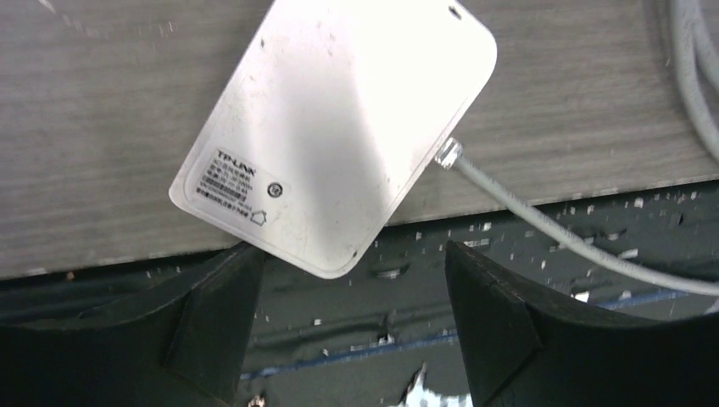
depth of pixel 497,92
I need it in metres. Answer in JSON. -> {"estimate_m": 0.147}
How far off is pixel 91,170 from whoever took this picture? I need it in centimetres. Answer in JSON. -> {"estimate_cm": 13.1}
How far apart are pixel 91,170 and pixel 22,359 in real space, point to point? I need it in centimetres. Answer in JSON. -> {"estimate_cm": 10.5}
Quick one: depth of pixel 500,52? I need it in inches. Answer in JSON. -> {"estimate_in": 5.6}
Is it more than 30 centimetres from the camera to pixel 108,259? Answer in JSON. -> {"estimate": false}
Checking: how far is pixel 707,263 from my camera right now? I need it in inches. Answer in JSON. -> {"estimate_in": 8.0}
